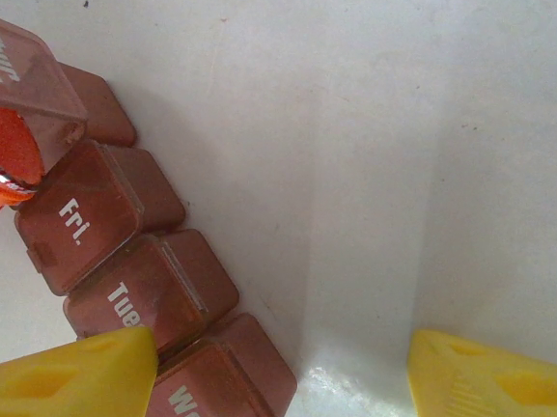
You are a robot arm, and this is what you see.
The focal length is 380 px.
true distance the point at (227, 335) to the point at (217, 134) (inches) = 2.1
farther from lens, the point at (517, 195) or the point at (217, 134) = point at (217, 134)
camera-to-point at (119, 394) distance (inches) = 2.9
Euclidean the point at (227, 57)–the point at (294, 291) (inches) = 2.6
